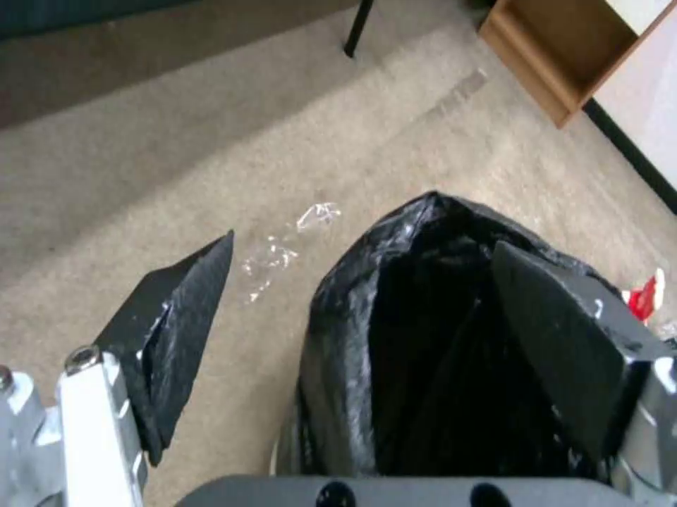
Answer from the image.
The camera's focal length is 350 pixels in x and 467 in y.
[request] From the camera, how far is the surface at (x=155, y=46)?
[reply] 58.5 centimetres
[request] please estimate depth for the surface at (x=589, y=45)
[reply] 130.8 centimetres
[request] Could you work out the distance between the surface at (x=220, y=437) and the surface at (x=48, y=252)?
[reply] 26.0 centimetres
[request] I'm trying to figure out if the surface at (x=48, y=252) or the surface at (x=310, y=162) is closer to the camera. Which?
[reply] the surface at (x=48, y=252)
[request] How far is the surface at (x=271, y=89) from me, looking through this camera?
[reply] 66.7 centimetres
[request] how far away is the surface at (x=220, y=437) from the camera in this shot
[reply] 40.1 centimetres
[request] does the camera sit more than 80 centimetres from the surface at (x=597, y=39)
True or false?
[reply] true
